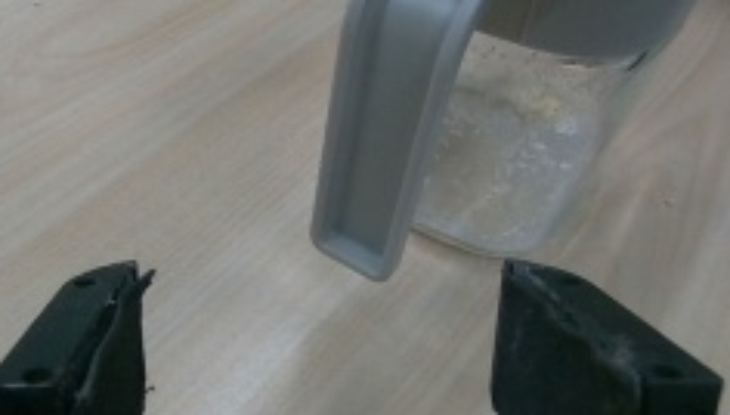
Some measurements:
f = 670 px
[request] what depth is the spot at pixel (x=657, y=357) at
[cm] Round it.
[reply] 8
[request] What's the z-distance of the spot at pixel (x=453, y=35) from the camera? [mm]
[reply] 122
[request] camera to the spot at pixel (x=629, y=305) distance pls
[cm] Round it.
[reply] 19
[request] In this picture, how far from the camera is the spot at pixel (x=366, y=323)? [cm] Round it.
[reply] 18
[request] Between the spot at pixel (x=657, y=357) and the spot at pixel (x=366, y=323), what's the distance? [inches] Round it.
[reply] 4
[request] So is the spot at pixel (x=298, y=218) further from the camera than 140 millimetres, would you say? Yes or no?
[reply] yes
